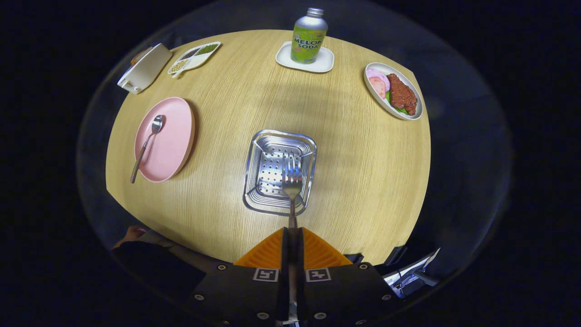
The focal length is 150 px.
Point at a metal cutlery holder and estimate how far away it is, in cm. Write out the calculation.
Location: (254, 181)
Endpoints: (246, 167), (313, 178)
Apparent size = sqrt((313 - 246)^2 + (178 - 167)^2) = 68 px
Real size: about 12.3 cm
Depth = focal length * real size / apparent size = 150 * 12.3 / 68 = 27.1 cm
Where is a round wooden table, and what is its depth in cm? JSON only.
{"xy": [363, 181], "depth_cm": 27.7}
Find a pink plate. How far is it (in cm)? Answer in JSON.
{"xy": [174, 136], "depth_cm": 24.2}
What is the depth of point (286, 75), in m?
0.259
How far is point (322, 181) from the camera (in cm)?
27.3
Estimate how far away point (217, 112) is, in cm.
25.4
